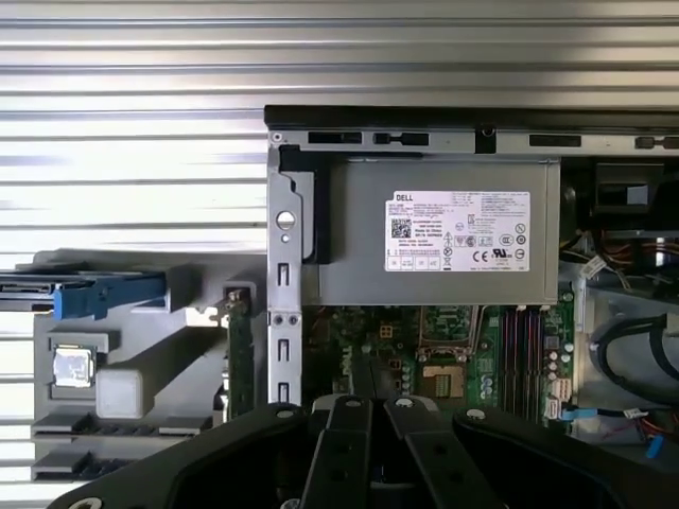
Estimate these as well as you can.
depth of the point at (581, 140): 8 in
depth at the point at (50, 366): 15 in
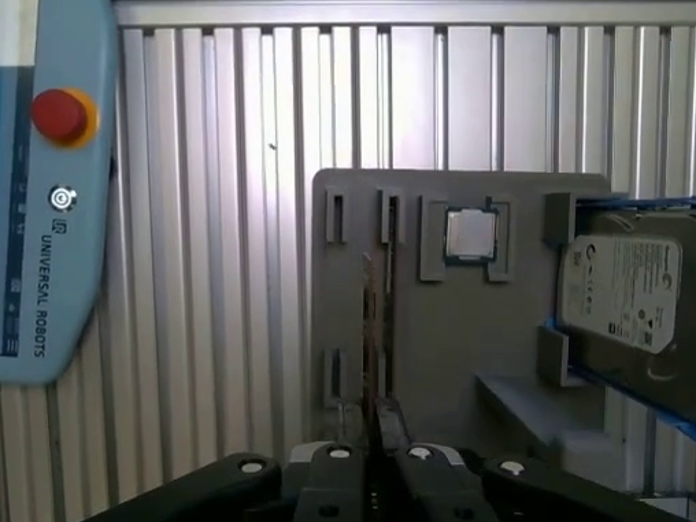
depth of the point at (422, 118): 15 in
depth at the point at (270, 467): 4 in
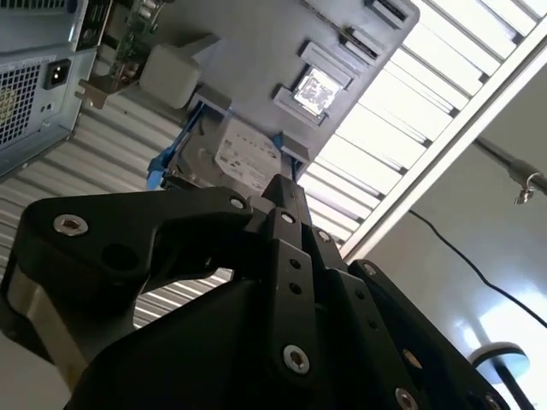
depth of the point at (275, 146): 13 in
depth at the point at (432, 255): 55 in
